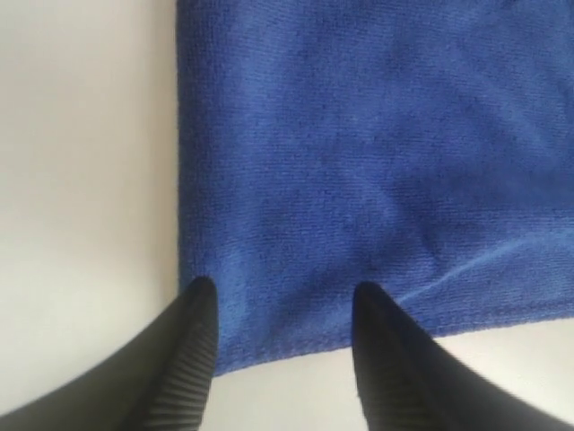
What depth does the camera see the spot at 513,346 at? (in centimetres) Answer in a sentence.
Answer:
From the lens, the spot at 513,346 is about 17.5 centimetres away.
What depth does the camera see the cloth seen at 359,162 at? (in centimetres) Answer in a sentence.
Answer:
From the lens, the cloth seen at 359,162 is about 14.8 centimetres away.
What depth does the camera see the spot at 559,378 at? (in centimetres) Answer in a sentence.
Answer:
From the lens, the spot at 559,378 is about 18.1 centimetres away.
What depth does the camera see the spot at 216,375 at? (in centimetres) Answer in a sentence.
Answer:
From the lens, the spot at 216,375 is about 13.9 centimetres away.
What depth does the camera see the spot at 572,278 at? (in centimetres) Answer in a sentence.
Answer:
From the lens, the spot at 572,278 is about 17.3 centimetres away.
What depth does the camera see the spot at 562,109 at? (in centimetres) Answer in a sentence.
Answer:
From the lens, the spot at 562,109 is about 16.3 centimetres away.
